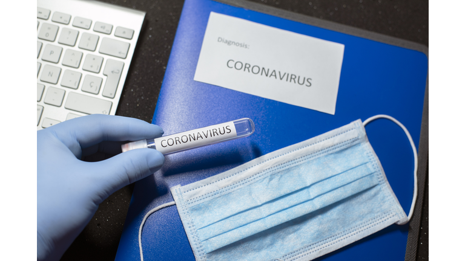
Measure the mask ear loop located at (x=414, y=159) for me, longest side. Report lengths in cm.
About 9.8 cm

Set the gripper width for the plastic test tube: how wide is it in cm?
About 1.4 cm

How long is the keyboard key located at (x=87, y=104) in cm?
About 3.9 cm

Straight-line distance, the mask ear loop located at (x=414, y=159) to the keyboard key located at (x=87, y=104) in cm?
About 29.6 cm

Say which is physically larger, the white paper label on folder located at (x=270, y=63) or the plastic test tube.
The white paper label on folder

What is the distance between the plastic test tube located at (x=196, y=137) and the white paper label on folder located at (x=270, y=63), measured point to point in cm?
About 10.3 cm

